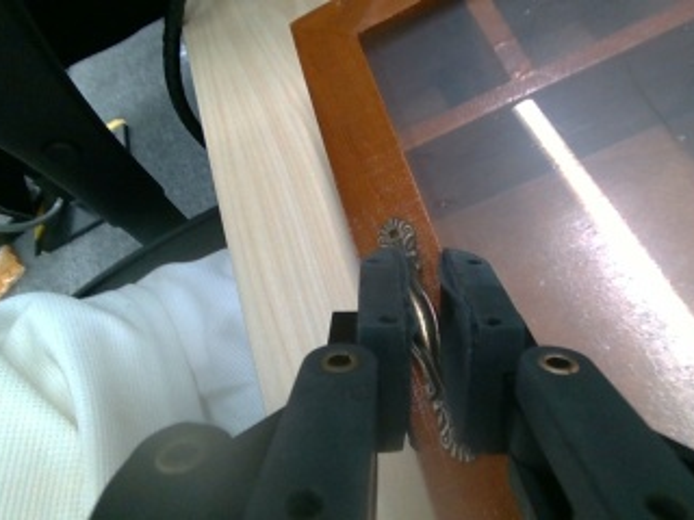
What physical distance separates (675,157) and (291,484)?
18.4 centimetres

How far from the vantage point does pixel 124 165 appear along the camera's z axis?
1.374 ft

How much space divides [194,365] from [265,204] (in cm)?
11.4

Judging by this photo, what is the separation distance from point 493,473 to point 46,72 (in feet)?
1.214

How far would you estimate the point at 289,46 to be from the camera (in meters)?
0.269

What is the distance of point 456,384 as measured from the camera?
0.090 meters

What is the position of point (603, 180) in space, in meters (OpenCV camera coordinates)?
(0.099, -0.030, 0.174)

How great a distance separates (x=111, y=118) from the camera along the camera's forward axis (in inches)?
58.15

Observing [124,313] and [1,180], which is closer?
[124,313]

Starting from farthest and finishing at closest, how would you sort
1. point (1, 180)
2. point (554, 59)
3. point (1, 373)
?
1. point (1, 180)
2. point (1, 373)
3. point (554, 59)

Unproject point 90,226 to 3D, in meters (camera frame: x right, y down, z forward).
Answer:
(-0.679, -0.089, 1.294)

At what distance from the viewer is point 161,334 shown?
0.288m

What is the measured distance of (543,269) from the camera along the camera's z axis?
0.558 ft

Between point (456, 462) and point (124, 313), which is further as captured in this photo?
point (124, 313)

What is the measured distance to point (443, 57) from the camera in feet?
0.711

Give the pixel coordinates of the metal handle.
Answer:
[419,315]

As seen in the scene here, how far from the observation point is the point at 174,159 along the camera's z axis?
1302 mm

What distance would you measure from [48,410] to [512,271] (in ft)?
0.729
